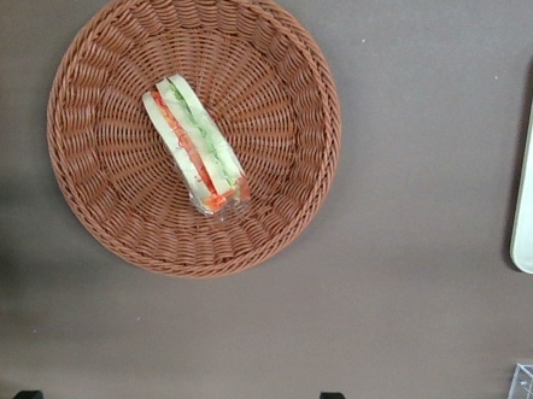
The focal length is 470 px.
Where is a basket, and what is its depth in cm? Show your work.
Pixel: (258, 71)
Edges: (48, 127), (339, 127)
Span in pixels = 339 - 48 = 291 px
Physical span ≈ 28.9 cm
Depth = focal length · physical span / span in pixels = 470 · 28.9 / 291 = 46.7 cm
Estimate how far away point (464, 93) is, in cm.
50.4
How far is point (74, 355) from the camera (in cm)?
60.6
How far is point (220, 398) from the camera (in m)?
0.628
